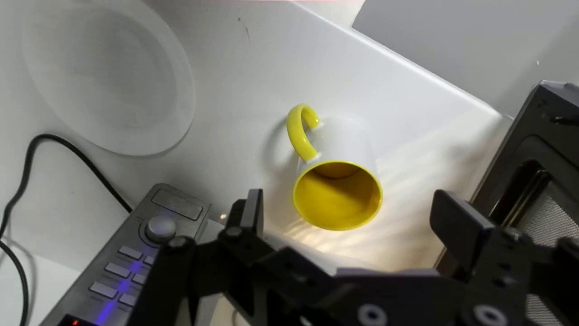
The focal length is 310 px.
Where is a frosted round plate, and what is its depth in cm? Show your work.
Position in the image: (110, 76)
Endpoints: (31, 78), (192, 78)
Span in the image = 192 − 31 = 161 px
Actual span ≈ 18.8 cm
Distance from the camera = focal length × actual span ÷ span in the image = 310 × 18.8 ÷ 161 = 36.2 cm
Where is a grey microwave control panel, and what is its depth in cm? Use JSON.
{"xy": [135, 253], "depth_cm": 31.7}
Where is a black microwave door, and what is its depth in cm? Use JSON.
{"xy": [536, 158], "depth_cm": 27.4}
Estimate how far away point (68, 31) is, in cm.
32.7
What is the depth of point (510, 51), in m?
0.461
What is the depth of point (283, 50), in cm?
31.3
